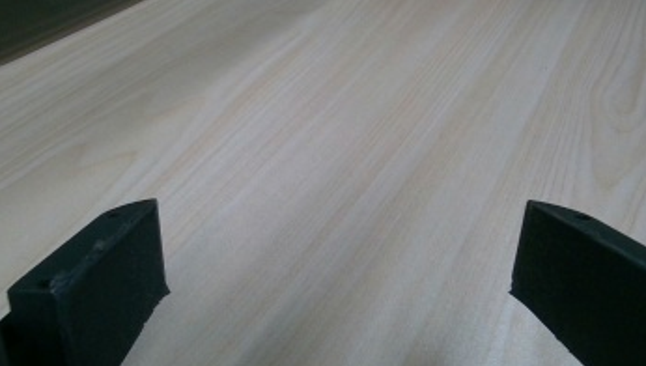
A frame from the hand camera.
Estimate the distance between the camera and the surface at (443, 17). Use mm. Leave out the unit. 239
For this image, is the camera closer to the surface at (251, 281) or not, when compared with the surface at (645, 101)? yes
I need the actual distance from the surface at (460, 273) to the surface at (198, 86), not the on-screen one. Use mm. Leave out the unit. 143
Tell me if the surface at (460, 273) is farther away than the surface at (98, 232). yes
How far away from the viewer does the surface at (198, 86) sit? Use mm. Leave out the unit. 194
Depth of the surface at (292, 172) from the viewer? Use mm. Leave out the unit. 165
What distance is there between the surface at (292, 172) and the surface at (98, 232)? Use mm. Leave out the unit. 97
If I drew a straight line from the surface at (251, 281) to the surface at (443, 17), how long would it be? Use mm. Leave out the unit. 190
